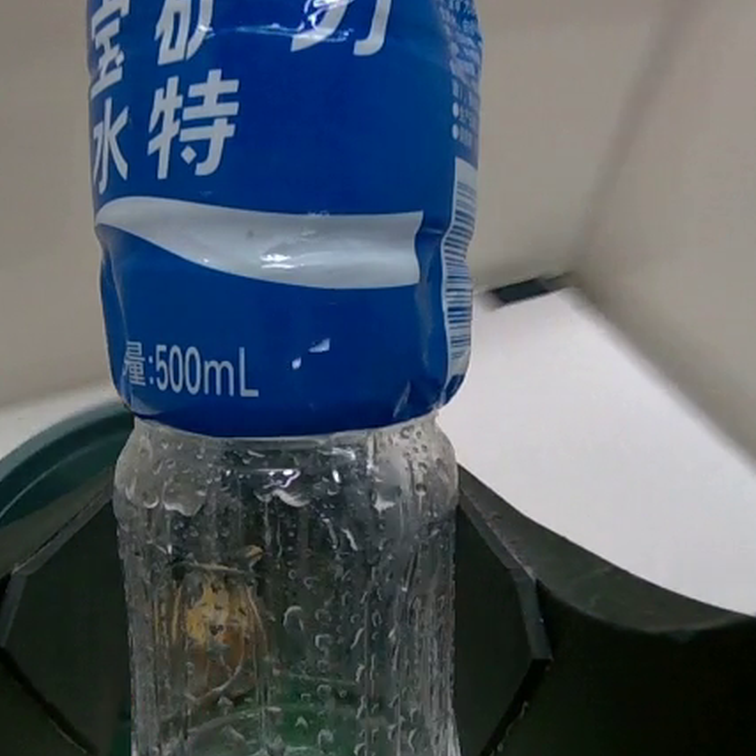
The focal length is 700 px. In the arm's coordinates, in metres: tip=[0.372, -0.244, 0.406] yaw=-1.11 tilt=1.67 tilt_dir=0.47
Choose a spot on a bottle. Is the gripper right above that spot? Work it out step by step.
Bottle: at (284, 110)
Spot straight below the gripper: (290, 474)
Error right in the picture ≈ -0.010 m
Error up in the picture ≈ -0.007 m (measured parallel to the ground, though from here the point appears above the landing spot)
Picture right, in the arm's axes = (cos(yaw), sin(yaw)) = (cos(-1.11), sin(-1.11)) = (0.445, -0.896)
Picture up, in the arm's axes = (-sin(yaw), cos(yaw)) = (0.896, 0.445)
Move = error right × picture right + error up × picture up = -0.010 × (0.445, -0.896) + (-0.007) × (0.896, 0.445) = (-0.011, 0.006) m
Target = tip + move = (0.372, -0.244) + (-0.011, 0.006) = (0.361, -0.238) m
Length of the move = √((-0.011)² + 0.006²) = 0.013 m
Lined up (within 0.02 m)? 0.013 < 0.02, so yes
